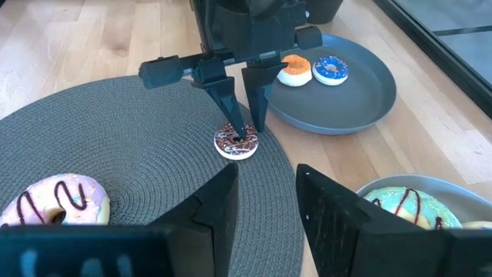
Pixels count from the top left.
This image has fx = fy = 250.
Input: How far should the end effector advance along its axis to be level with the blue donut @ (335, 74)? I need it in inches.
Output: Still 10.0 inches.
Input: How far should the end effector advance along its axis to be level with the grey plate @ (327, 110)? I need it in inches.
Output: Still 8.6 inches.
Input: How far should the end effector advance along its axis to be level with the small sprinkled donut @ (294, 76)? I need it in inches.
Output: Still 9.5 inches.
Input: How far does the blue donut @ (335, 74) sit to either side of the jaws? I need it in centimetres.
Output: 11.0 centimetres to the right.
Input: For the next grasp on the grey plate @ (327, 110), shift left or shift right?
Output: Right, judging by the image.
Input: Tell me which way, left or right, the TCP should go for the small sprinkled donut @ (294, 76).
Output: Right, judging by the image.
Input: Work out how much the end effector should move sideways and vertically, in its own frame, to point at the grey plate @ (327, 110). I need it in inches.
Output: Shift 3.6 inches to the right and 0.9 inches down.
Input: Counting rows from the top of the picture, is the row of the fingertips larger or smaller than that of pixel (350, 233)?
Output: The row number is smaller for the fingertips.
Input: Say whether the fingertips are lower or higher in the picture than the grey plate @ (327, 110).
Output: The fingertips are lower in the picture.
